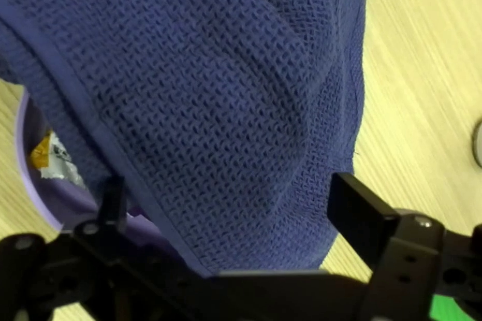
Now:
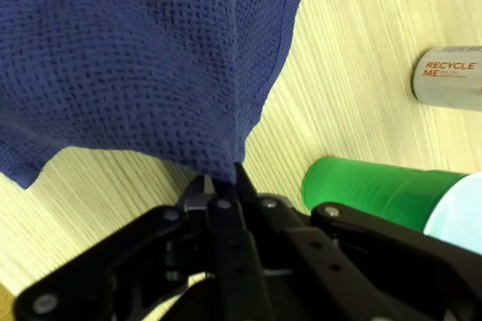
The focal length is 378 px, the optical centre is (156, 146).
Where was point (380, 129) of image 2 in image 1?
[455, 205]
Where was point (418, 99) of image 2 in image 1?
out of view
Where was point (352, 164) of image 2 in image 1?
hidden
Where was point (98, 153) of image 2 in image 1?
hidden
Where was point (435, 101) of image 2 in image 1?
out of view
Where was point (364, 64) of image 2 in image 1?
[427, 145]
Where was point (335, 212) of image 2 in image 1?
on the gripper
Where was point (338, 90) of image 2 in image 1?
[410, 175]
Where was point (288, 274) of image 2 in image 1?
on the gripper
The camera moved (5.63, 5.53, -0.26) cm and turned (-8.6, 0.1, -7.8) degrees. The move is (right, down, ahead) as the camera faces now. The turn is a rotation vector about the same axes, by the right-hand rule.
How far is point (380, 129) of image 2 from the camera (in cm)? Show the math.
Match in image 1: (455, 205)
Lens distortion: small
Corrected for the turn = (455, 205) rotated by (8.6, -0.1, 7.8) degrees = (441, 187)
Disparity in x = 441 - 380 = 61 px
Pixels from centre = 441 - 156 = 285 px
Depth = (focal length · move right - pixels from centre · move ahead) / disparity = (378 · 5.63 - 285 · (-0.26)) / 61 = (2128.14 - (-74.1)) / 61 = 2202.24 / 61 = 36.1 cm
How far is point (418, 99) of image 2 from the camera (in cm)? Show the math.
Match in image 1: out of view, so can't triangulate
Estimated depth ≈ 36.6 cm
